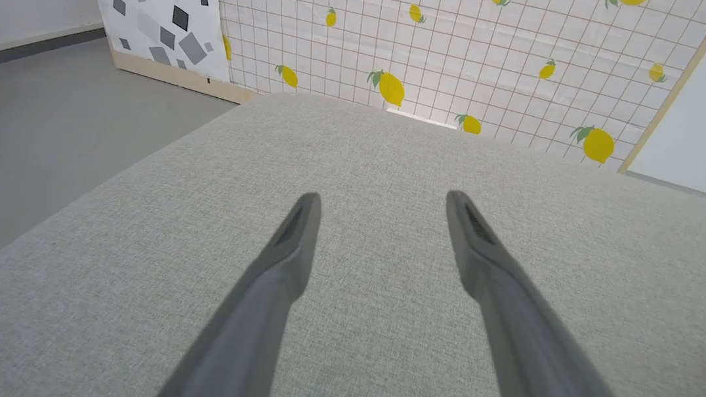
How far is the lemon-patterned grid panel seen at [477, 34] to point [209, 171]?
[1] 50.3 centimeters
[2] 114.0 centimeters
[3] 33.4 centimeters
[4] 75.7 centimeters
4
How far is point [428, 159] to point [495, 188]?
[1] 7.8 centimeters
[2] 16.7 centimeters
1
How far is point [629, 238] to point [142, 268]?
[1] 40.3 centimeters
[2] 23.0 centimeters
1
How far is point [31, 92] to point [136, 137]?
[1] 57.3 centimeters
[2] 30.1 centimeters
1
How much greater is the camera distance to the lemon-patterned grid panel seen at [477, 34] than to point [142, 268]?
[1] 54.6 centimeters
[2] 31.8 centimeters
1
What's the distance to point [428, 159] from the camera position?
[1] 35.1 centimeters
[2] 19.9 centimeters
1
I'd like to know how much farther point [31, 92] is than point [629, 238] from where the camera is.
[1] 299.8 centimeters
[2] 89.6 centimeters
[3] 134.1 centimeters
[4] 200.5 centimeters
2
